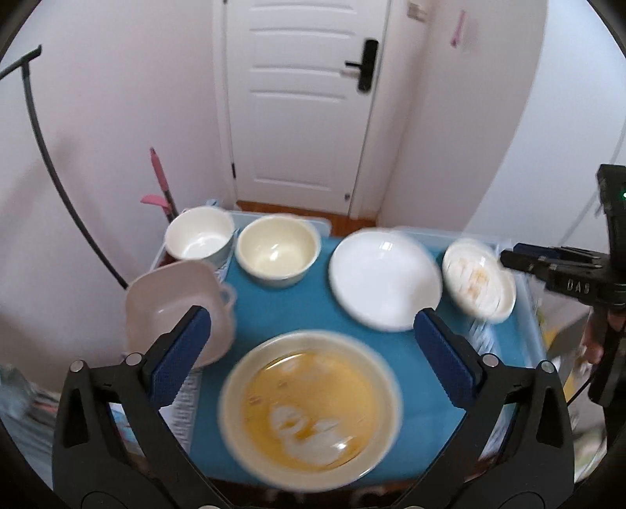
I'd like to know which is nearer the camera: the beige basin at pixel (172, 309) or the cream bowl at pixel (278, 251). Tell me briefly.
The beige basin is nearer the lens.
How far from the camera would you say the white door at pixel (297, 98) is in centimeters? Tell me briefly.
Depth: 95.4 centimetres.
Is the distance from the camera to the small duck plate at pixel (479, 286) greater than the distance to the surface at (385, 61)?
nope
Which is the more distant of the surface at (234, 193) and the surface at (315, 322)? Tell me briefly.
It's the surface at (234, 193).
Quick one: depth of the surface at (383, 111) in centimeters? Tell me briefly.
Somewhere near 96.2 centimetres.
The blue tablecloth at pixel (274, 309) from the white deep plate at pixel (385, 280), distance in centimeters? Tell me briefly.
Roughly 18.4 centimetres in a straight line.
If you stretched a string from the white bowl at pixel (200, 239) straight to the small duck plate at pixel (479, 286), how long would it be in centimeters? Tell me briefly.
Close to 52.3 centimetres.
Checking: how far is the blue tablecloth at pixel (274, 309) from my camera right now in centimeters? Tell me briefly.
Around 33.7 centimetres.
